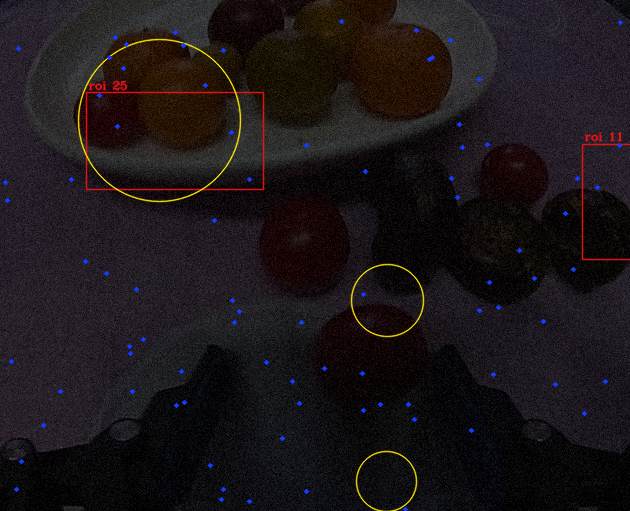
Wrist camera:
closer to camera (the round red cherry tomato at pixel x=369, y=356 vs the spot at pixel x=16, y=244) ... round red cherry tomato at pixel x=369, y=356
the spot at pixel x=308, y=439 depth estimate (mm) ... 112
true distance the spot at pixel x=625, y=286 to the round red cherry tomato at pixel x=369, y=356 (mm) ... 133
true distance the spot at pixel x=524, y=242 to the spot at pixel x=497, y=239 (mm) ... 12
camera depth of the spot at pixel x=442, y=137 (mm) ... 177
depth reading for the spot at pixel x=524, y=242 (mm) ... 126
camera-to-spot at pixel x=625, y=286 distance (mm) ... 139
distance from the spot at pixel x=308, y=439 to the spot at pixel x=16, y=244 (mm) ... 150
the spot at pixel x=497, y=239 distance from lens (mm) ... 125
